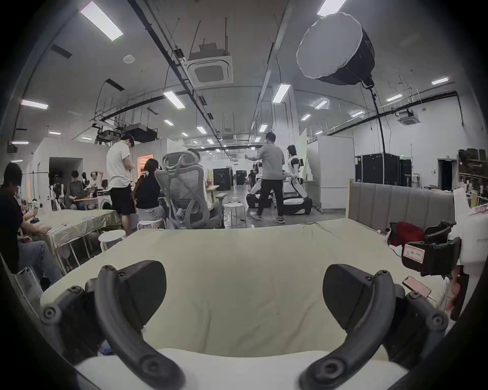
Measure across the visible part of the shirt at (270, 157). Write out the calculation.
Actual span: about 70.1 cm
Edges: (270, 143), (270, 179)
Span in pixels = 179 - 143 = 36 px
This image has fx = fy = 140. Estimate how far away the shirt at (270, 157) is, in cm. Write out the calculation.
Depth = focal length * actual span / span in pixels = 140 * 70.1 / 36 = 272.6 cm
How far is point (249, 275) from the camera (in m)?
0.565
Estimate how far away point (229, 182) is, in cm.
727.3
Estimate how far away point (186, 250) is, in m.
0.793
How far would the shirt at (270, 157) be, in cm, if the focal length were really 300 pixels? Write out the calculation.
Depth = focal length * actual span / span in pixels = 300 * 70.1 / 36 = 584.2 cm
